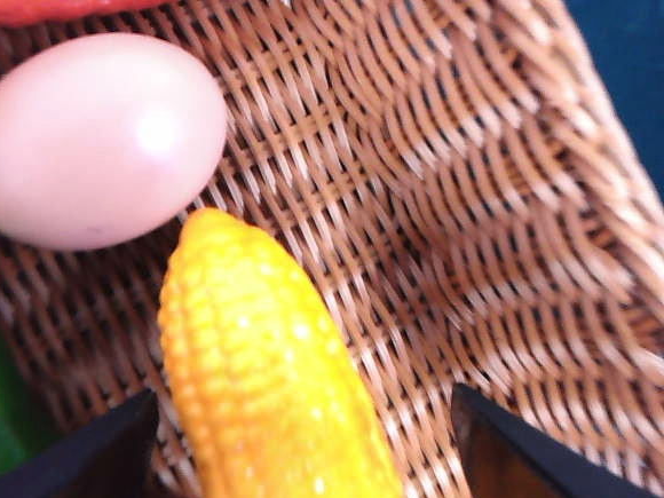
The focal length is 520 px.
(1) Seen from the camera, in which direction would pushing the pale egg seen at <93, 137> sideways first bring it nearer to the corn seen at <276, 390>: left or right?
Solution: Right
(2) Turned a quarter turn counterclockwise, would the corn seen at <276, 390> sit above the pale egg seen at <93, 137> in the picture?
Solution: Yes
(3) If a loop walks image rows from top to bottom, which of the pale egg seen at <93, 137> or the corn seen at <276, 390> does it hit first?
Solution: The pale egg
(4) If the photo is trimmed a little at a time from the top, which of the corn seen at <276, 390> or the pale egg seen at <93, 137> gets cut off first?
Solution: The pale egg
